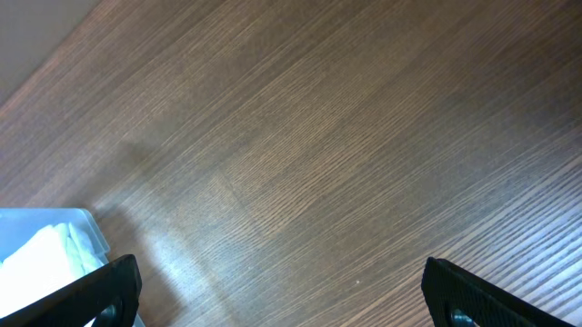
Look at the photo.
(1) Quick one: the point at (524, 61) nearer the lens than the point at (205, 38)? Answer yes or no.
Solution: Yes
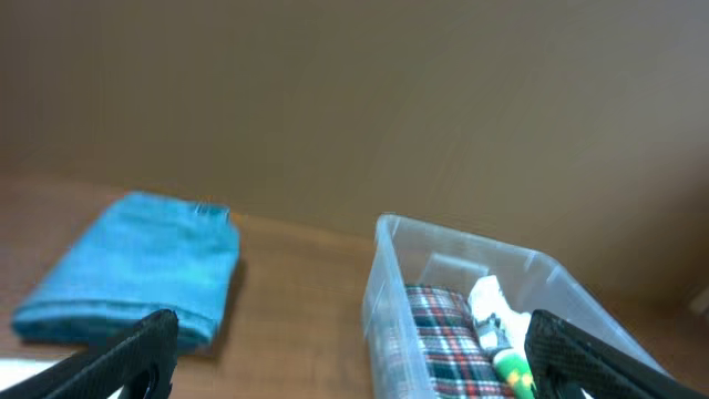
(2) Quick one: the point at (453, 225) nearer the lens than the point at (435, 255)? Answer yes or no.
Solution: No
